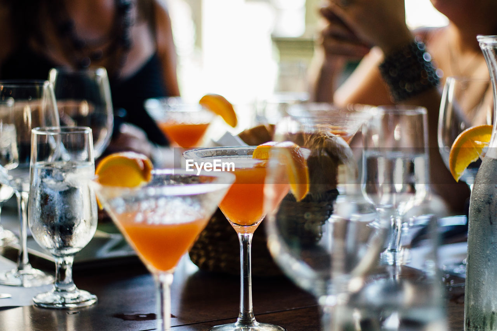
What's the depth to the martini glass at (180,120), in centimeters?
138.8 cm.
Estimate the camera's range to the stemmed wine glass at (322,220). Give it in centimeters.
60.4 cm.
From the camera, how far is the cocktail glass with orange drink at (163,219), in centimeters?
64.2 cm.
